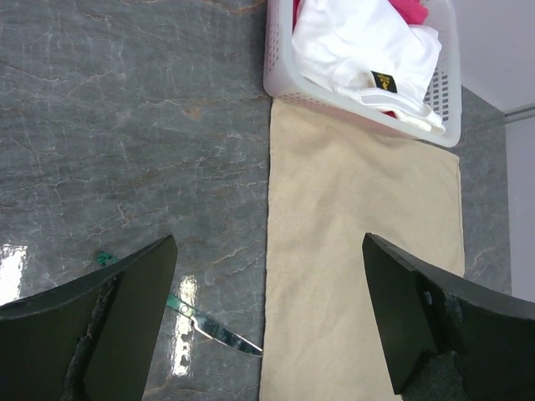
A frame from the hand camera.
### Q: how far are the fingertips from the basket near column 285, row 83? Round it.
11in

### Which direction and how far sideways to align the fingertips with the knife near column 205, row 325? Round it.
3in to the left

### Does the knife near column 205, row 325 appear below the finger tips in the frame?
yes

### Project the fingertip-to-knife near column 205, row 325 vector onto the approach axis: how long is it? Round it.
2in

